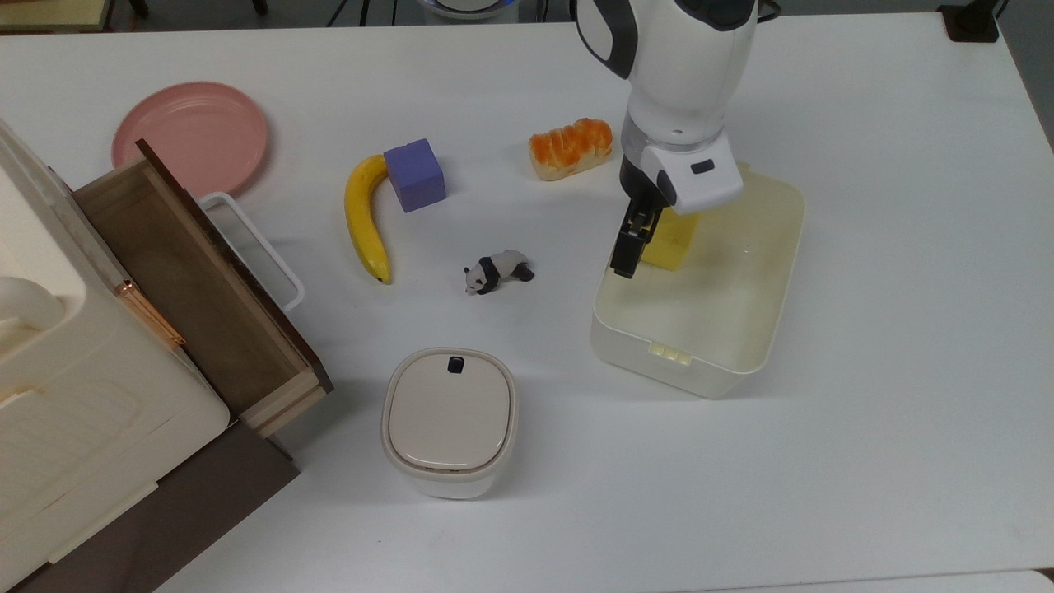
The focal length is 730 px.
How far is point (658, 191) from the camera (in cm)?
71.0
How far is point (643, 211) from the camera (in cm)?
74.1
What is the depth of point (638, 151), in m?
0.67
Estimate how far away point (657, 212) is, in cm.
76.2
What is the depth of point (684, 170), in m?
0.65
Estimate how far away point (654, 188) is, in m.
0.71
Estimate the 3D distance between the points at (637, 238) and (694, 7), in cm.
24.7
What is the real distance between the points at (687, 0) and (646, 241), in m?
0.28
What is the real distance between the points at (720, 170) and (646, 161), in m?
0.07
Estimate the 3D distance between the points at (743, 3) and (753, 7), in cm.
1.0
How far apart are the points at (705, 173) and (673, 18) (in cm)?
14.9
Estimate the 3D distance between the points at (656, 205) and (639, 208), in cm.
2.0
